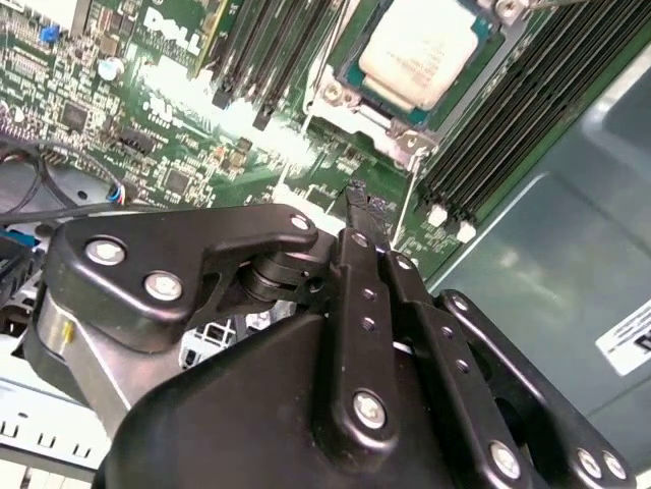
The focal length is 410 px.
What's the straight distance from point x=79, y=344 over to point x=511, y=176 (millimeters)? Roughly 215 mm in a straight line.
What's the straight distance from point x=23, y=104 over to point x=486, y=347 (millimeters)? Roughly 237 mm in a straight line.
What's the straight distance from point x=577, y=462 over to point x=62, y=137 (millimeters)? Roughly 250 mm in a straight line.
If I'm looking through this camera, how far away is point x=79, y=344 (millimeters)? 69 mm, roughly.
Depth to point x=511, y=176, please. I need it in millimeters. The camera is 219 mm from point x=511, y=176.
